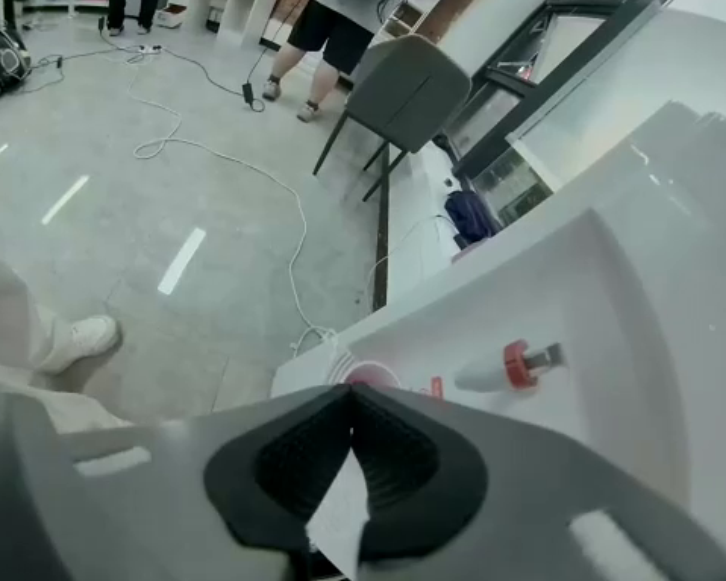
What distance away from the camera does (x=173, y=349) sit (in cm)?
51.4

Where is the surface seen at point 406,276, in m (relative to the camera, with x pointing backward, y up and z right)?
(-0.840, 0.049, 0.163)

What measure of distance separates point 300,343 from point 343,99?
7.884ft

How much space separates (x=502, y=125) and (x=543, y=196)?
477 mm

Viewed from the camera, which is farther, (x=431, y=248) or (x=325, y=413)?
(x=431, y=248)

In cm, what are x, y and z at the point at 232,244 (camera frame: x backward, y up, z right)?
(-73.3, 15.7, -46.4)

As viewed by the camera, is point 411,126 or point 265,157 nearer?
point 411,126

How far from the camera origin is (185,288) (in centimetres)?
59.0

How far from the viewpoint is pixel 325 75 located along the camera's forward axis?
3.574 feet

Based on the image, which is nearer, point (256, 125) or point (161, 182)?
point (161, 182)

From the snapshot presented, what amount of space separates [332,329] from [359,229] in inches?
22.15

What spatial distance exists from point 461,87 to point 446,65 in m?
0.097

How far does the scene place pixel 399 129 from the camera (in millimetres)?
838

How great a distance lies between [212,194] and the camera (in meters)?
0.752

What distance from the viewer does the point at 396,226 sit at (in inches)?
41.66

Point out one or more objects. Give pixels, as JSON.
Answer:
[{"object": "red tap", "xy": [528, 361]}]

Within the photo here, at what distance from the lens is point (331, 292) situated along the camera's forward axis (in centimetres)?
89.8

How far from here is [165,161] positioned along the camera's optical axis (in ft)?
2.194
